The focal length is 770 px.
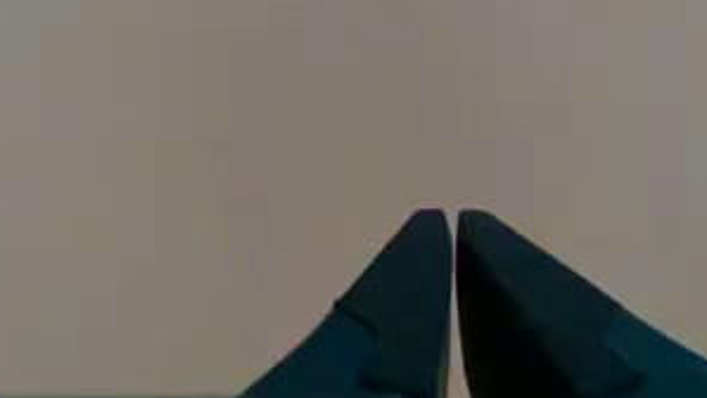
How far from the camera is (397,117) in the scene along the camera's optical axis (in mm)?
172

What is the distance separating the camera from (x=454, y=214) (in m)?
0.177

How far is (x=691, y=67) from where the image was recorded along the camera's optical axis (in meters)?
0.178

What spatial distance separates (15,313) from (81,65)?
5.5 cm

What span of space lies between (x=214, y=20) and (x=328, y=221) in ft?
0.167

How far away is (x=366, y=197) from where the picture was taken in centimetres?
17.4

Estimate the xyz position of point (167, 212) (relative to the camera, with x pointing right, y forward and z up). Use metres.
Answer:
(-0.040, 0.170, -0.002)

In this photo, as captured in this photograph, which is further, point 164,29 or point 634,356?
point 164,29

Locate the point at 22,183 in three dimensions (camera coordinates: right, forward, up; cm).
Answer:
(-7.0, 16.6, 0.4)

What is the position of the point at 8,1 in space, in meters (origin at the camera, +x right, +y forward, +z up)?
(-0.072, 0.161, 0.042)

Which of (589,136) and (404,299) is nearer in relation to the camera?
(404,299)

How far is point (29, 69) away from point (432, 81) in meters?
0.087

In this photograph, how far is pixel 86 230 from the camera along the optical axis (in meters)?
0.169

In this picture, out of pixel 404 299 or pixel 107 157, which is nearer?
pixel 404 299

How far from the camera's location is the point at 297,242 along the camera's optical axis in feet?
0.571

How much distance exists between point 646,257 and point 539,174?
0.034 m

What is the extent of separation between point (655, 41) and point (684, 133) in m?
0.023

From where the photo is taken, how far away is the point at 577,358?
0.213 ft

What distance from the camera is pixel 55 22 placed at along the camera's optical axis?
0.162 metres

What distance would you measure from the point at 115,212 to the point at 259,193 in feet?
0.102

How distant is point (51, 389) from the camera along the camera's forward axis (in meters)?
0.173
